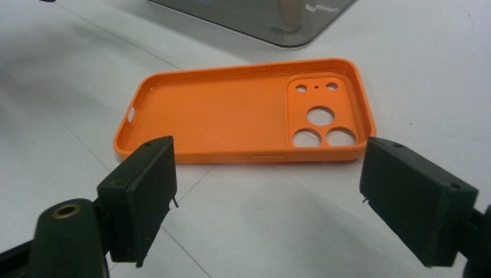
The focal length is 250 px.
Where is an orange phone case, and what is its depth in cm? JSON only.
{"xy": [235, 112], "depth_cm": 16.6}
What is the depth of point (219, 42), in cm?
22.4
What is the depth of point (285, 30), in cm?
21.6
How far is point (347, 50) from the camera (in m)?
0.194
